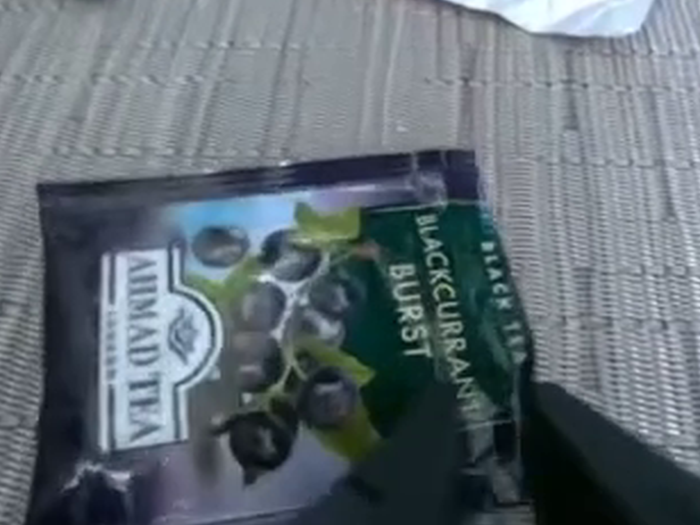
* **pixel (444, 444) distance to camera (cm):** 8.1
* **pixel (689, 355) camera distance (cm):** 12.7
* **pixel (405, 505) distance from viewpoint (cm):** 6.7
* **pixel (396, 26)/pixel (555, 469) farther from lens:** pixel (396, 26)
